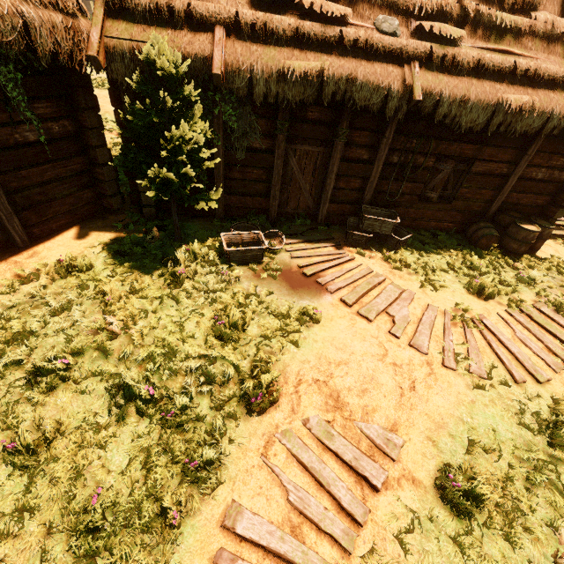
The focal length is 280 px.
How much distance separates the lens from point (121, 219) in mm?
7082

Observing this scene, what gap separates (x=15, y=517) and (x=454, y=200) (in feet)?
34.8

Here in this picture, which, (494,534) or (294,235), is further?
(294,235)

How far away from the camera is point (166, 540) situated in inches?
124

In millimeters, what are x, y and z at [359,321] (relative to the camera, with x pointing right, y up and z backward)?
(1503, -756, -5434)

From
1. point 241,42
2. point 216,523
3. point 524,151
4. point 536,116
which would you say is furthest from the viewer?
point 524,151

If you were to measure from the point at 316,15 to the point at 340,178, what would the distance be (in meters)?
3.27

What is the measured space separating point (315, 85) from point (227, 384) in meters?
5.94

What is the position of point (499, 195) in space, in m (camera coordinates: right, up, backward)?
(6.24, 2.49, -8.10)

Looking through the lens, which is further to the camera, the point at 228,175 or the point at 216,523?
the point at 228,175

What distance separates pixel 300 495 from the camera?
3.58m

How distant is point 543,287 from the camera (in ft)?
23.3

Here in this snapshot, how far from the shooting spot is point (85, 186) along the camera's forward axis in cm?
657

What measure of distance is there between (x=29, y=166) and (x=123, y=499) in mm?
6079

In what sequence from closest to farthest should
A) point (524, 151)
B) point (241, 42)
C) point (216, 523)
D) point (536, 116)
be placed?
point (216, 523) < point (241, 42) < point (536, 116) < point (524, 151)

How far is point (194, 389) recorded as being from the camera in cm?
405

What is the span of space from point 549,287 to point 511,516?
604cm

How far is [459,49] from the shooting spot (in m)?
5.99

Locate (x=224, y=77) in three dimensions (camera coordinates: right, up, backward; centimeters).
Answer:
(-110, 389, -537)

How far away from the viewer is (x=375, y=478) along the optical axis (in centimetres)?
374

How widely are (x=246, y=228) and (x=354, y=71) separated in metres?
4.06

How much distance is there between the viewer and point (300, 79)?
18.4 feet

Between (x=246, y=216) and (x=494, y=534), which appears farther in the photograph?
(x=246, y=216)
